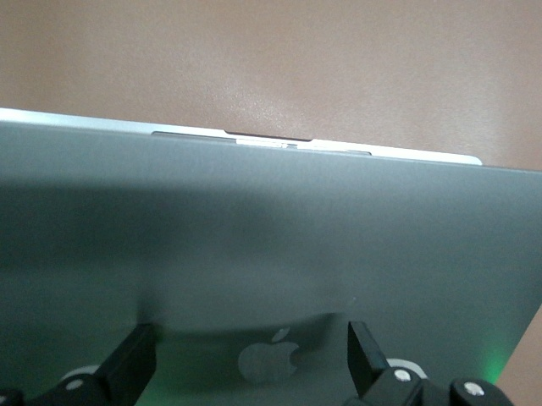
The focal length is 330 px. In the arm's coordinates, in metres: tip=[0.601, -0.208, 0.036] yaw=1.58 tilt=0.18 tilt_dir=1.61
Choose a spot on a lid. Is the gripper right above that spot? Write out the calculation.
Lid: at (272, 237)
Going straight down, the gripper lands at: (253, 330)
Error right in the image: about 0.005 m
Error up in the image: about 0.052 m
Image right, in the arm's axes = (cos(yaw), sin(yaw)) = (cos(1.58), sin(1.58)) = (-0.009, 1.000)
Image up, in the arm's axes = (-sin(yaw), cos(yaw)) = (-1.000, -0.009)
Move = error right * image right + error up * image up = 0.005 * (-0.009, 1.000) + 0.052 * (-1.000, -0.009) = (-0.052, 0.005) m
Goal = tip + move = (0.601, -0.208) + (-0.052, 0.005) = (0.549, -0.203) m
Distance to move = sqrt((-0.052)^2 + 0.005^2) = 0.052 m
Lined up (within 0.02 m)? 0.052 >= 0.02, so no
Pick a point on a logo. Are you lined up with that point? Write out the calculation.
Logo: at (251, 363)
Going straight down, the gripper lands at: (253, 330)
Error right in the image: about -0.002 m
Error up in the image: about -0.013 m
Image right, in the arm's axes = (cos(yaw), sin(yaw)) = (cos(1.58), sin(1.58)) = (-0.009, 1.000)
Image up, in the arm's axes = (-sin(yaw), cos(yaw)) = (-1.000, -0.009)
Move = error right * image right + error up * image up = -0.002 * (-0.009, 1.000) + (-0.013) * (-1.000, -0.009) = (0.013, -0.002) m
Goal = tip + move = (0.601, -0.208) + (0.013, -0.002) = (0.614, -0.210) m
Distance to move = sqrt(0.013^2 + (-0.002)^2) = 0.013 m
Lined up (within 0.02 m)? 0.013 < 0.02, so yes
